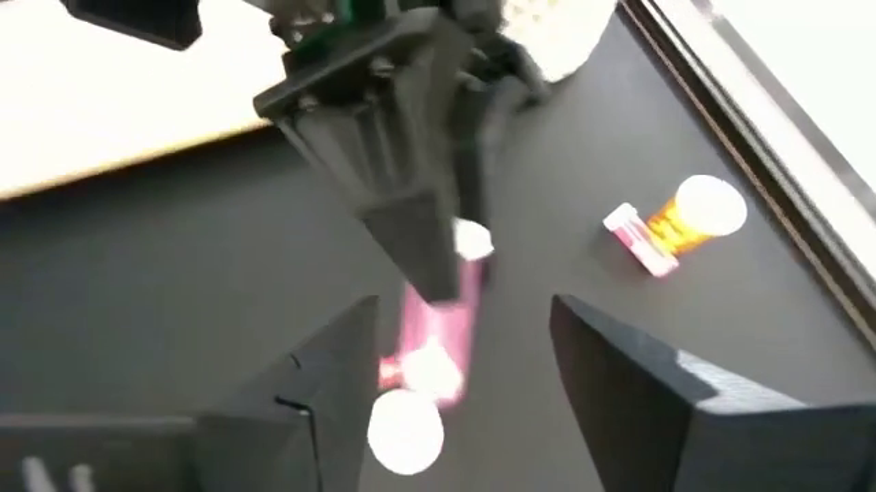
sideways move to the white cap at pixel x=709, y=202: 19.8 centimeters right
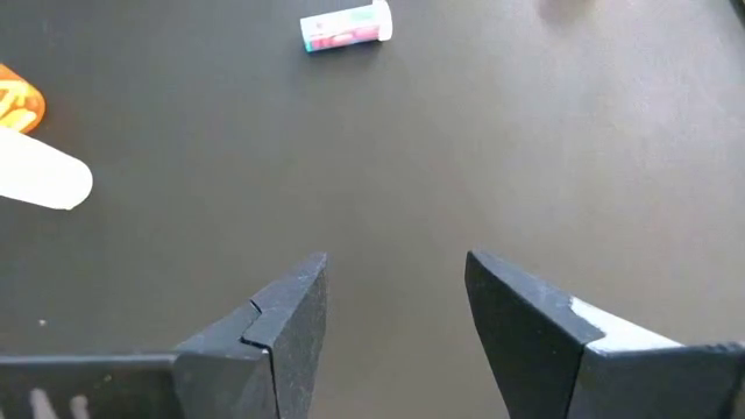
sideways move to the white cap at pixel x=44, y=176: 18.8 centimeters left
